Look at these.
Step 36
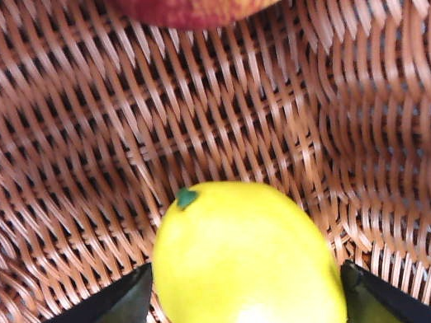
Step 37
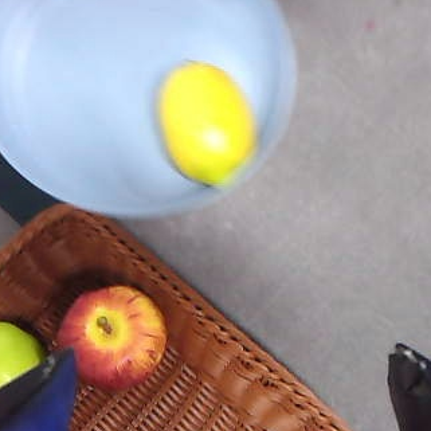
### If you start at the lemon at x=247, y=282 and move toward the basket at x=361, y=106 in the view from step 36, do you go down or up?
up

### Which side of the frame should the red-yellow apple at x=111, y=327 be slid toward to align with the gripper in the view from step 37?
right

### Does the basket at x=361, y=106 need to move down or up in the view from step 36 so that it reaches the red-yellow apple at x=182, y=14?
up

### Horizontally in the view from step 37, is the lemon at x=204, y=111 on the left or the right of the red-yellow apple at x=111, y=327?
right

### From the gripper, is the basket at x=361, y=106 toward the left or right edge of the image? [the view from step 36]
right

